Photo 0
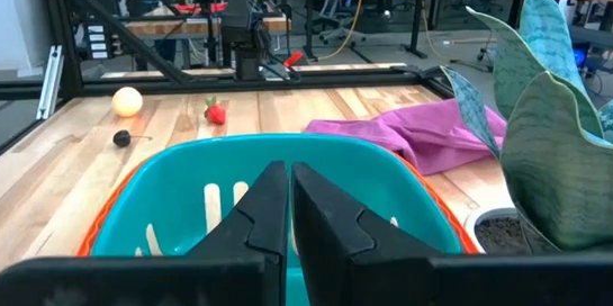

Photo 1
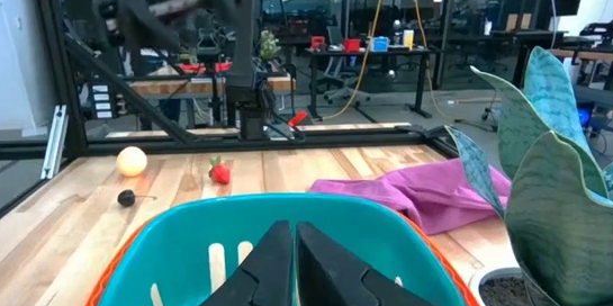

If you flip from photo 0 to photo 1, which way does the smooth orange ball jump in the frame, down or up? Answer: Down.
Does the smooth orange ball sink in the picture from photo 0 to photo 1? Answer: Yes.
